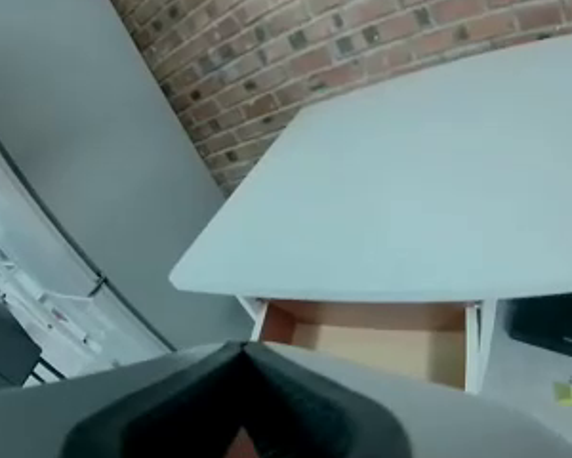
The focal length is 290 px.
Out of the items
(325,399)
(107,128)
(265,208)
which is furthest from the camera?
(107,128)

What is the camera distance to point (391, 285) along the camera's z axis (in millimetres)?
223

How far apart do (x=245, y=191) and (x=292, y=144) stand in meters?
0.16

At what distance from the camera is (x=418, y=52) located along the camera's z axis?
1.887 ft

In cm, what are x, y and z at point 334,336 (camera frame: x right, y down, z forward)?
(8.3, 17.9, 47.4)

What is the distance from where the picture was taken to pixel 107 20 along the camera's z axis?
1.914 feet

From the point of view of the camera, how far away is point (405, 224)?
0.27 m

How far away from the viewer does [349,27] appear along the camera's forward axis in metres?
0.58

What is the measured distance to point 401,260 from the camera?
0.782 feet

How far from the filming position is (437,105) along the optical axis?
1.404ft

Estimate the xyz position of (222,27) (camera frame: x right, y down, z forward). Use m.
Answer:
(-0.160, -0.543, 0.650)

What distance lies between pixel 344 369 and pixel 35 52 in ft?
2.59

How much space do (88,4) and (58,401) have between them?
93.3cm

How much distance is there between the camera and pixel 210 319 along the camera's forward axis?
858mm

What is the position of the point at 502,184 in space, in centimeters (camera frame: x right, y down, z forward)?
(20.8, -3.8, 24.6)

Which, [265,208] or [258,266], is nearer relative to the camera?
[258,266]

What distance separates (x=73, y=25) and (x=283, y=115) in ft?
2.05

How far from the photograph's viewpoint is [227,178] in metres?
1.01

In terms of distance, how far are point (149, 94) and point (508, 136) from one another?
83.5 cm

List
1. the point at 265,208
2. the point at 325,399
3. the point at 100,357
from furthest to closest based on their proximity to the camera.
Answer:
the point at 100,357 > the point at 265,208 > the point at 325,399

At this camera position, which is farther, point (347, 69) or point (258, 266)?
point (347, 69)

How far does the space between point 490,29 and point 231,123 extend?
0.74 metres

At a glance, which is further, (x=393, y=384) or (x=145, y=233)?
(x=145, y=233)
